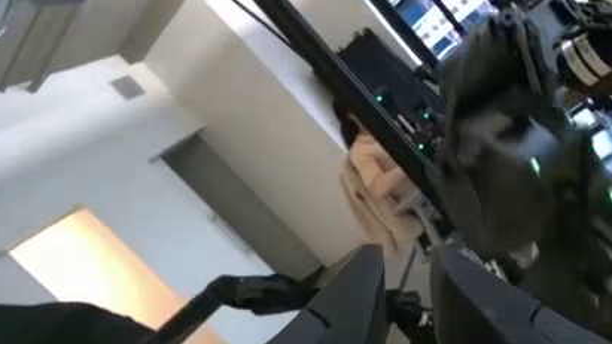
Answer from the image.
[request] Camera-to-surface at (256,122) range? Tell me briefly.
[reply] 5.09 metres, roughly.
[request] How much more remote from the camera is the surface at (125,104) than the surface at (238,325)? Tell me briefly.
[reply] 0.70 metres farther.
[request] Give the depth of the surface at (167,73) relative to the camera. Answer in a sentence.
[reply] It's about 5.42 metres away.
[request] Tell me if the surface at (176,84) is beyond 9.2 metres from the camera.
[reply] No
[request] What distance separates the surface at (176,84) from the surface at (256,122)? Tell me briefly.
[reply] Best guess: 1.03 metres.
